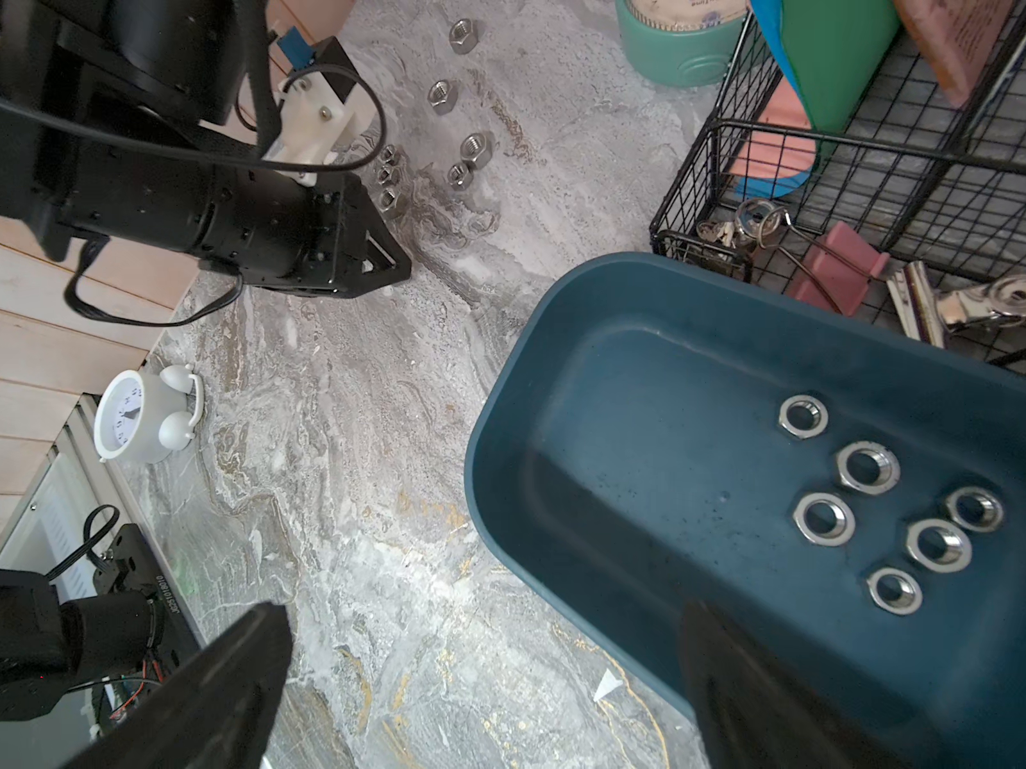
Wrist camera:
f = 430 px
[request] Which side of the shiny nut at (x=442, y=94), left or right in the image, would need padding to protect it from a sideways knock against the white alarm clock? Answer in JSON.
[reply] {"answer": "left"}
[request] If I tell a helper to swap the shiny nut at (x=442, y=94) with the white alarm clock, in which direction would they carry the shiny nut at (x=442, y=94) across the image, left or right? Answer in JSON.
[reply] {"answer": "left"}
